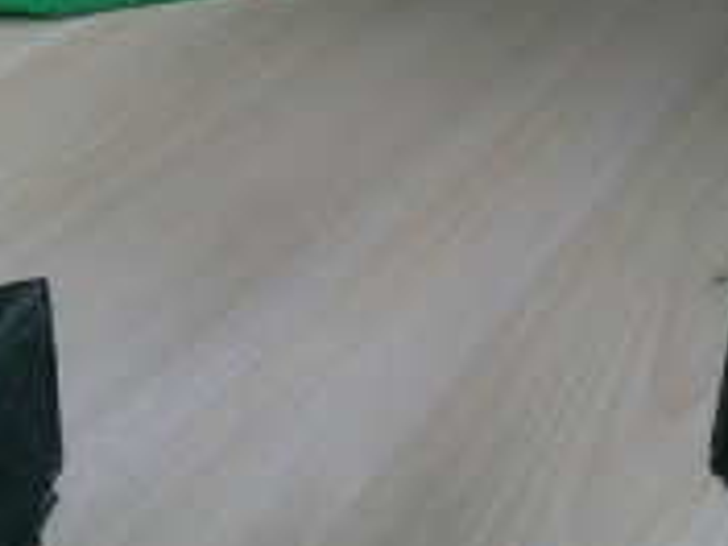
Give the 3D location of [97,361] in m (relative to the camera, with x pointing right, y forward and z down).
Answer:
(-0.048, 0.158, 0.016)

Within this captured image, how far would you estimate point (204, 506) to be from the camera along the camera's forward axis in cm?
14.7

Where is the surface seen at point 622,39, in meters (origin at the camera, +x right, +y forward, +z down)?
(0.075, 0.269, -0.069)

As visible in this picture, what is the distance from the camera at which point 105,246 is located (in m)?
0.174

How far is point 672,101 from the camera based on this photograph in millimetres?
255

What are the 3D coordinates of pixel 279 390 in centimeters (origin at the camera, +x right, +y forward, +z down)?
(-1.6, 16.4, 2.2)

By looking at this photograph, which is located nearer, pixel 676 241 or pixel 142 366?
pixel 142 366

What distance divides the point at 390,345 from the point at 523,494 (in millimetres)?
37

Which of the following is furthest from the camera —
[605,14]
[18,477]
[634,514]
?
[605,14]

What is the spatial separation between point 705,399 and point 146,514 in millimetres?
116

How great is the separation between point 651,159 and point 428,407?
0.345 feet

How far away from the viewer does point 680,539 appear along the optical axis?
0.167 m

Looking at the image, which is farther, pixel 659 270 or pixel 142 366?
pixel 659 270

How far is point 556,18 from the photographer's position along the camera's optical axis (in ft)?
0.873

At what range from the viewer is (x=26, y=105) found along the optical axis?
0.191 metres

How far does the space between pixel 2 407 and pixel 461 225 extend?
0.452ft

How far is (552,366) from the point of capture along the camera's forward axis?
18.5cm

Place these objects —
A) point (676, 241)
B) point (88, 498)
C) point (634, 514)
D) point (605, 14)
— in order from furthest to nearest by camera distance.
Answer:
point (605, 14)
point (676, 241)
point (634, 514)
point (88, 498)

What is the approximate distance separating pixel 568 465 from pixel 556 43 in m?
0.134

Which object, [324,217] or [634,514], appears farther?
[324,217]

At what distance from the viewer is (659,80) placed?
10.22 inches

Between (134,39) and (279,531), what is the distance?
0.412ft

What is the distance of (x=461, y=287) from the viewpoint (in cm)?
19.2
